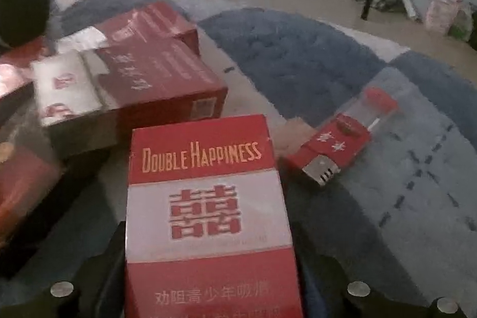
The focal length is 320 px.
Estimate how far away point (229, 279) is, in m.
0.084
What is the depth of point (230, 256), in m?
0.088
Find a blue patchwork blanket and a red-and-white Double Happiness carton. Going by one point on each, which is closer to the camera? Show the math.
Blue patchwork blanket: at (435, 156), depth ≈ 16.4 cm
Red-and-white Double Happiness carton: at (213, 237), depth ≈ 9.1 cm
Compare the depths: 9.1 < 16.4
Answer: red-and-white Double Happiness carton
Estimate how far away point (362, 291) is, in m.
0.070
